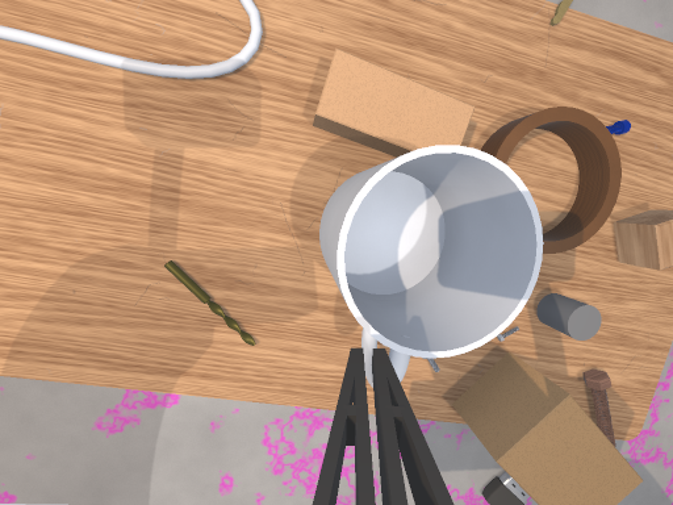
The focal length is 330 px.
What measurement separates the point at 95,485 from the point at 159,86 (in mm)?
271

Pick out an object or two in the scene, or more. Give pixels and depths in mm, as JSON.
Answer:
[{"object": "box", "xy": [387, 108], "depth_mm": 186}, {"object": "mug", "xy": [433, 251], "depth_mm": 231}, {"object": "cylinder", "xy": [569, 316], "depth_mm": 225}, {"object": "bolt", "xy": [506, 334], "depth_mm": 250}]

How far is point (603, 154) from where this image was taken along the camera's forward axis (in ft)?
0.71

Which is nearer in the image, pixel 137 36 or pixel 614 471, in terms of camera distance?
pixel 137 36

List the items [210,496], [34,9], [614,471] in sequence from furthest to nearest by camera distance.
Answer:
[210,496]
[614,471]
[34,9]

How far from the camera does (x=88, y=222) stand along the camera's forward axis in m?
0.20

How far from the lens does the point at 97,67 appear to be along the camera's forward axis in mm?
192

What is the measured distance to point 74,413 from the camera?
22.2 cm

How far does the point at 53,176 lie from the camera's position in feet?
0.65

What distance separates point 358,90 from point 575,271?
0.692ft

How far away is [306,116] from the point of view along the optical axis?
0.21m

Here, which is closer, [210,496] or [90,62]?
[90,62]

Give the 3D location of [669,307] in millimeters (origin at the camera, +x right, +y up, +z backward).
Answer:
(270, -44, -269)

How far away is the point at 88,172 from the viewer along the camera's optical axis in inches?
7.87

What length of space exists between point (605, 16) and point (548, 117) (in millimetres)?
94

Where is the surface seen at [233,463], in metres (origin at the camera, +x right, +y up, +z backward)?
(-0.075, -0.154, -0.242)

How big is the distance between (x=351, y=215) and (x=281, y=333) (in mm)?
130

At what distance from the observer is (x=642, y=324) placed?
0.27 metres
